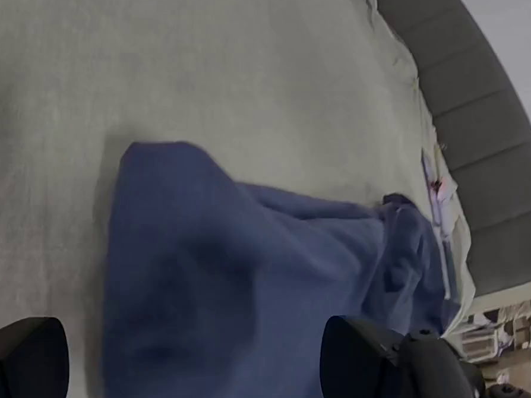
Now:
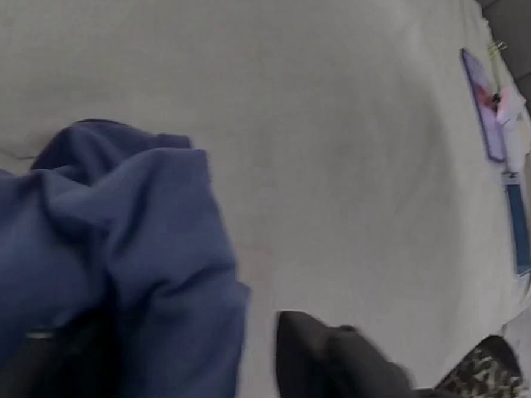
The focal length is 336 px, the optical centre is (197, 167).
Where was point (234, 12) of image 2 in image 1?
[348, 124]
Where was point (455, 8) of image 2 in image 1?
[417, 118]
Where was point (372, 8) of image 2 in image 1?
[385, 122]
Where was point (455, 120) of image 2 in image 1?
[418, 197]
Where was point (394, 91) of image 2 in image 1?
[396, 177]
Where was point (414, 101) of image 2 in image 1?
[403, 184]
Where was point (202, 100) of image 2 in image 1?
[348, 174]
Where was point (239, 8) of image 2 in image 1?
[349, 121]
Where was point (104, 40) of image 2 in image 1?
[318, 132]
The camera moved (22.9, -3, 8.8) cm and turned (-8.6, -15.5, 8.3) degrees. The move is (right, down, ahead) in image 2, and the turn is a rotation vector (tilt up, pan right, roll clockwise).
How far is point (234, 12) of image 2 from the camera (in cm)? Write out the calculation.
Match in image 1: (348, 124)
Lens distortion: too large to triangulate
Estimated depth ≈ 20.7 cm
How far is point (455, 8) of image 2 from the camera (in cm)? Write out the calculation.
Match in image 1: (417, 118)
Lens distortion: too large to triangulate
Estimated depth ≈ 40.8 cm
